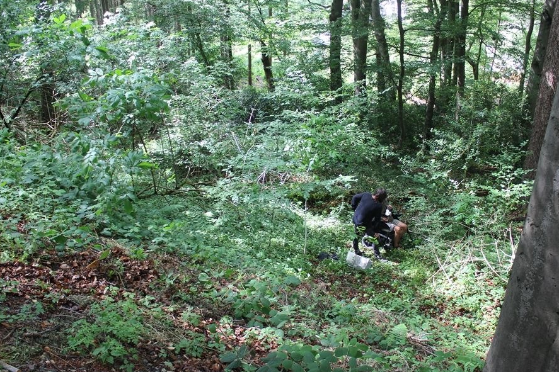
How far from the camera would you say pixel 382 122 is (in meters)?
15.8

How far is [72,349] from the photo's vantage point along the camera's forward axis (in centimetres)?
312

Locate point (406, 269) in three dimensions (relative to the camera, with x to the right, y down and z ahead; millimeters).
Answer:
(2212, 1445, 7567)

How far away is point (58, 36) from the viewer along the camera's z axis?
236 inches

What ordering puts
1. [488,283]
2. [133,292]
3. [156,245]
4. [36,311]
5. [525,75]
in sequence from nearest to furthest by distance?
[36,311], [133,292], [156,245], [488,283], [525,75]

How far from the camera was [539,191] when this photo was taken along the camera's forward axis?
2.86m

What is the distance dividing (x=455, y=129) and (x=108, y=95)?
373 inches

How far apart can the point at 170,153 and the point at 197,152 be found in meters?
0.69

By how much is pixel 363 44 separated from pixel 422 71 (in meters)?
2.22

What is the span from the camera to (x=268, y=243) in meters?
7.16

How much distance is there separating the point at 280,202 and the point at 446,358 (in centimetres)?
355

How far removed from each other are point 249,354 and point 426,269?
4.72 m

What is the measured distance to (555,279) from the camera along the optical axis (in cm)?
277

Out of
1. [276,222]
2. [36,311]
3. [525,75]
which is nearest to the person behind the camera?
[36,311]

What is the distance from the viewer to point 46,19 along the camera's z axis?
8.95m

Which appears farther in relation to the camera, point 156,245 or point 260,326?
point 156,245

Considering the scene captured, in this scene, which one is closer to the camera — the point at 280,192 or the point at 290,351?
the point at 290,351

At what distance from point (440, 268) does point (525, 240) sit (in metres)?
4.47

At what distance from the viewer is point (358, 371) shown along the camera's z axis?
3.47 m

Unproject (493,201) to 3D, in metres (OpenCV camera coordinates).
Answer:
(3.97, 0.29, 8.08)

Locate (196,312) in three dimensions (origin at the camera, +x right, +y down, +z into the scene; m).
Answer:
(-0.78, 1.20, 4.17)

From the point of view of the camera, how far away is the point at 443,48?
15.4m
